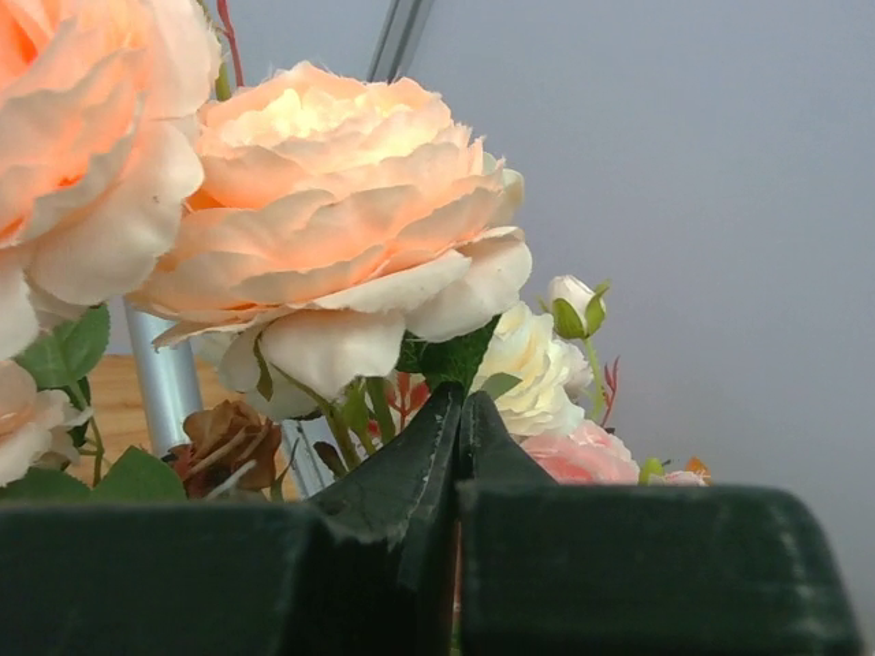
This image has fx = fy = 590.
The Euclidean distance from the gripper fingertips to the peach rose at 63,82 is 10.1 cm.
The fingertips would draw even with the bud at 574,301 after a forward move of 11.2 cm.
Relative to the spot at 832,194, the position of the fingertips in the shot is lower.
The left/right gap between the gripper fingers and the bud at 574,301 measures 4.9 cm to the right.
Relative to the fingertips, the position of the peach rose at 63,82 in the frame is higher.
